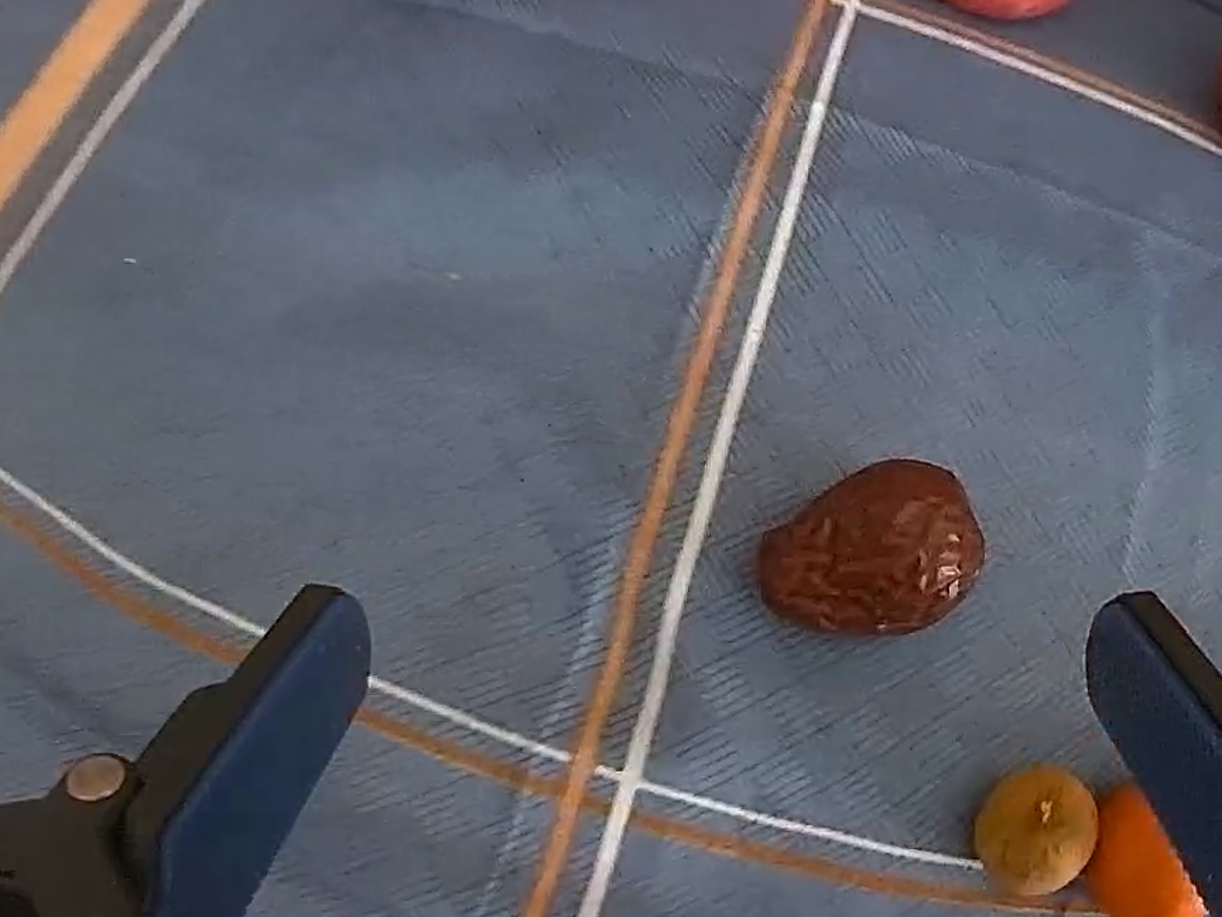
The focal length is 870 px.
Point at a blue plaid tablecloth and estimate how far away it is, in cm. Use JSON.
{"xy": [425, 263], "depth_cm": 19.5}
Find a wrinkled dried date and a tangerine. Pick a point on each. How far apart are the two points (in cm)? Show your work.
Wrinkled dried date: at (873, 548), depth ~ 15.6 cm
Tangerine: at (1142, 864), depth ~ 13.3 cm
Difference in the image plane ~ 8.4 cm
Depth difference = 15.6 - 13.3 = 2.3 cm
Total distance = sqrt(difference in the image plane**2 + depth difference**2) = sqrt(8.4**2 + 2.3**2) = 8.7 cm
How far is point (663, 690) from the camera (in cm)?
16.1
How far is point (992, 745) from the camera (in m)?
0.163
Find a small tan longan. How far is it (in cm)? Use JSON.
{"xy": [1036, 831], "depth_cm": 13.9}
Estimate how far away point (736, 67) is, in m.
0.233
